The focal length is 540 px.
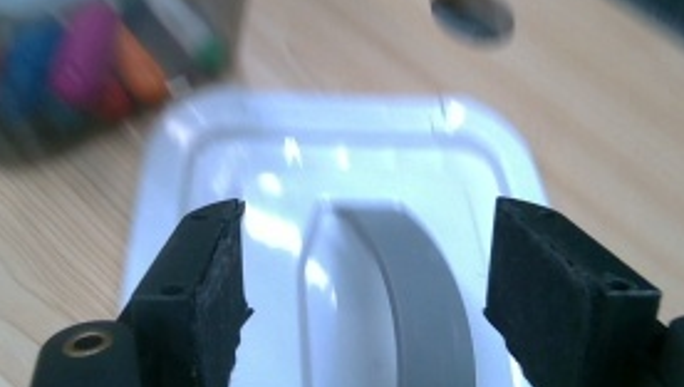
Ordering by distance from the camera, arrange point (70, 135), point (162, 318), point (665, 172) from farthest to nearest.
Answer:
point (665, 172)
point (70, 135)
point (162, 318)

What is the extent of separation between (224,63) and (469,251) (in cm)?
13.9

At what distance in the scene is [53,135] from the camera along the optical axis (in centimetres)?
21.2

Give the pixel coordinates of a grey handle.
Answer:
(425, 313)

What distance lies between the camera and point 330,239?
0.221 m

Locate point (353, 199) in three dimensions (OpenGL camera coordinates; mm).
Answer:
(4, -3, -233)

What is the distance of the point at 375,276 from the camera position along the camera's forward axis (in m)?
0.216

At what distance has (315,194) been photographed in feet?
0.757

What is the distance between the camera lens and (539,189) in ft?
0.824

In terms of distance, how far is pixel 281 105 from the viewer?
0.804 feet

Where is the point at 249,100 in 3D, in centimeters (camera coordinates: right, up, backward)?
(-4.2, 4.2, -24.3)

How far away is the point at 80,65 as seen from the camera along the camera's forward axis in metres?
0.195

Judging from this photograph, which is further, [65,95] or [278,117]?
[278,117]

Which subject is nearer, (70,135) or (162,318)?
(162,318)

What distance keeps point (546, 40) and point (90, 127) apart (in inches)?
9.74

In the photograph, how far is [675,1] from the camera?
1.541 metres

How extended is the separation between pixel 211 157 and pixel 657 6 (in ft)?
5.445

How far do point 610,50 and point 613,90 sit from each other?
0.032 meters
